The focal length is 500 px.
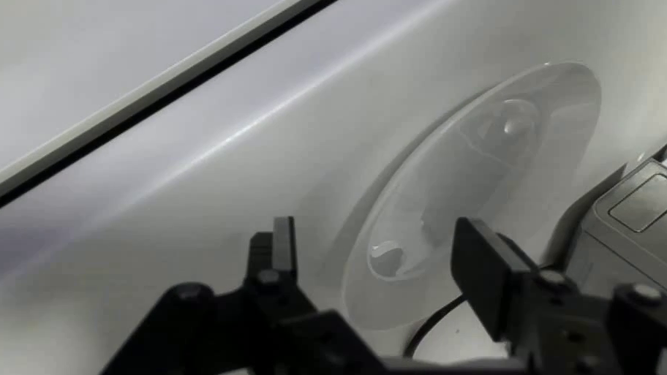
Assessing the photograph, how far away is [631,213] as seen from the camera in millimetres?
424

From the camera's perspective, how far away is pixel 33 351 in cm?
17.6

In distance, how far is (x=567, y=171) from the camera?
355 millimetres

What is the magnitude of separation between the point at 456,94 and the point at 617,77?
0.160 metres

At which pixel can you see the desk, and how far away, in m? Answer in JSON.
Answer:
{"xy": [371, 102], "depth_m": 0.206}

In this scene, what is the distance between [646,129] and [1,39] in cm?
47.6

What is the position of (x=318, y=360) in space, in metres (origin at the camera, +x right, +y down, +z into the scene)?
(-0.003, 0.031, 0.090)

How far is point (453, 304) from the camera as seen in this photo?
1.391 ft

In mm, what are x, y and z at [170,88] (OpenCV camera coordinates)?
(-72, -44, 216)

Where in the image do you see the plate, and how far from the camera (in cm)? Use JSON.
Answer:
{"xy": [568, 110], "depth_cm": 30.4}

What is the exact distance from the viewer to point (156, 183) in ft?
0.546

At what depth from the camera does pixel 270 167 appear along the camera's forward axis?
0.633 ft

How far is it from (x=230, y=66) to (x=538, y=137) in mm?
202

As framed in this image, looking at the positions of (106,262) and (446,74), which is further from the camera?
(446,74)

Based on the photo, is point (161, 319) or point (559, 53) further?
point (559, 53)

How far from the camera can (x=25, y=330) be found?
167 millimetres

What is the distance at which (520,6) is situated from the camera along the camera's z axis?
0.746 ft

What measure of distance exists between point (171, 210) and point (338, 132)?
74 mm

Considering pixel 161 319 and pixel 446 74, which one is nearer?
pixel 161 319
